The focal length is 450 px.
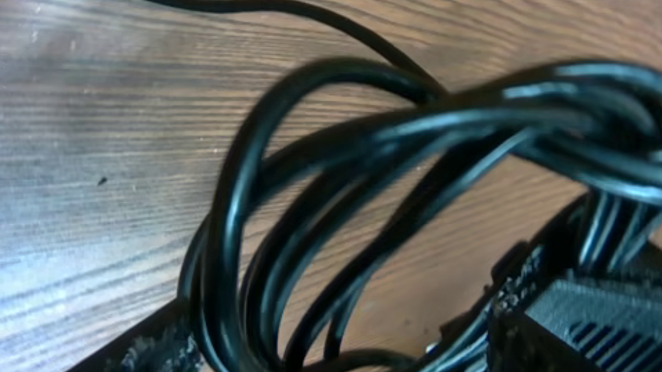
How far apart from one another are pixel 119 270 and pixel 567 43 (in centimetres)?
38.5

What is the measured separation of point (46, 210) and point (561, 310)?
0.206m

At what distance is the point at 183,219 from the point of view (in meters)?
0.240

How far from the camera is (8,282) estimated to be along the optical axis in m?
0.206

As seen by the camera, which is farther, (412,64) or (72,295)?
(412,64)

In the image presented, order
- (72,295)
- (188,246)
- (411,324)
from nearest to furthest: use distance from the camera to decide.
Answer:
(72,295), (188,246), (411,324)

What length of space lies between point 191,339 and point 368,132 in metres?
0.054

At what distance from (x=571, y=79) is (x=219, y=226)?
75 millimetres

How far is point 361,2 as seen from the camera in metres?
0.248

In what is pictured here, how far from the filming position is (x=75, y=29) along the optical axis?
180 millimetres

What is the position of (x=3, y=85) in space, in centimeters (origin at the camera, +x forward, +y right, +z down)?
(17.5, -12.6, -3.9)

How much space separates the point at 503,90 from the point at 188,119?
0.557ft

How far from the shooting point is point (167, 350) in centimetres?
8.1

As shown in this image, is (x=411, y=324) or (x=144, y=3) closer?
(x=144, y=3)

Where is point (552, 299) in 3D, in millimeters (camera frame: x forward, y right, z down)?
(116, 58, 30)

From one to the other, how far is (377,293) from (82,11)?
27.7cm

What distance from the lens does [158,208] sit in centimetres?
23.1

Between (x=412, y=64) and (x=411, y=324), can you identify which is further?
(x=411, y=324)

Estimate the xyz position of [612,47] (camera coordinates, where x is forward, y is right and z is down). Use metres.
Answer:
(0.426, 0.281, -0.138)

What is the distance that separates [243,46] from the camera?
0.221 meters

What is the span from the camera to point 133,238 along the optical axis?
0.753 ft

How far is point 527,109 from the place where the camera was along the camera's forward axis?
3.35 inches

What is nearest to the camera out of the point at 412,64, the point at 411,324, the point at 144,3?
the point at 144,3
